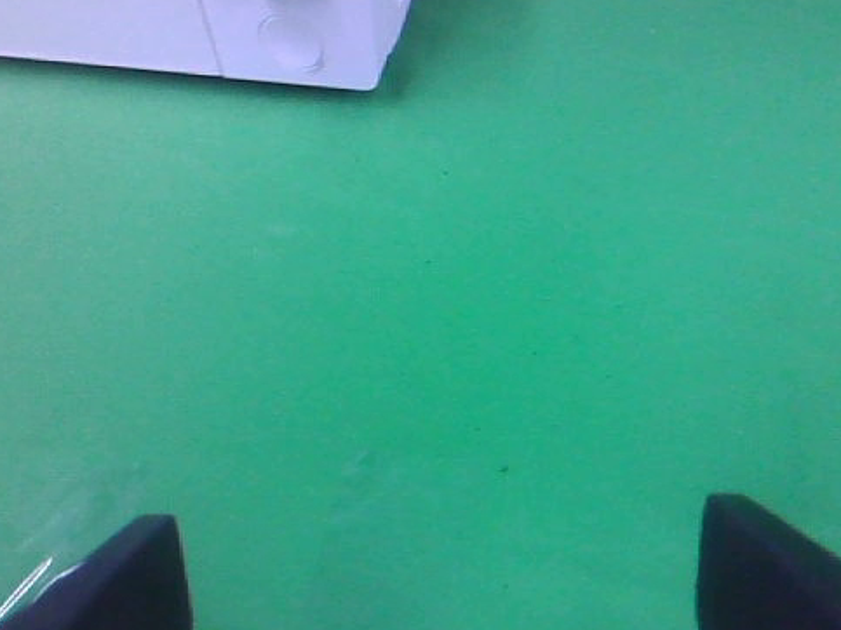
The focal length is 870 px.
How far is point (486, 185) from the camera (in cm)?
46.5
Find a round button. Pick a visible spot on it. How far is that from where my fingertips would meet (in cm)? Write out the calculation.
Where the fingertips would meet: pixel (427, 565), depth ≈ 12.0 cm
Round button: pixel (288, 39), depth ≈ 46.3 cm
Ahead = object depth − fingertip depth = 46.3 − 12.0 = 34.3 cm
Right of the fingertips ≈ -7.3 cm
Down from the fingertips ≈ -19.0 cm
Total distance = √(ahead² + right² + down²) = √(34.3² + (-7.3)² + (-19.0)²) = 39.9 cm
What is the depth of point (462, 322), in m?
0.42
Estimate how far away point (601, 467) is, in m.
0.38
